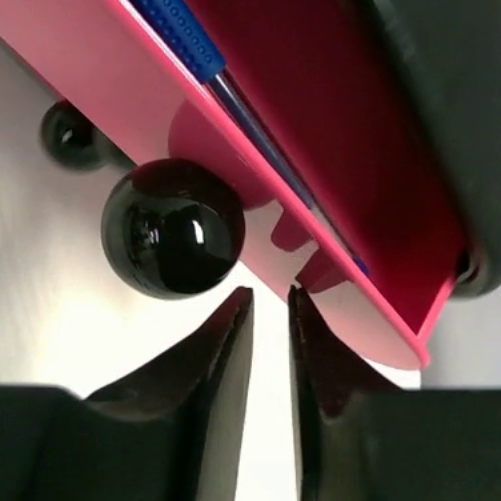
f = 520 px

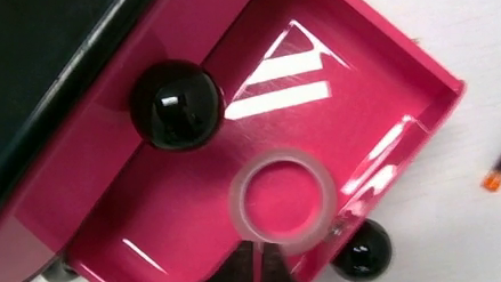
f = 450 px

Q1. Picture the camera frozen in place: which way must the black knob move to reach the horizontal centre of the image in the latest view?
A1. right

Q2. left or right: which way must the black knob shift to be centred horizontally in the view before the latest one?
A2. right

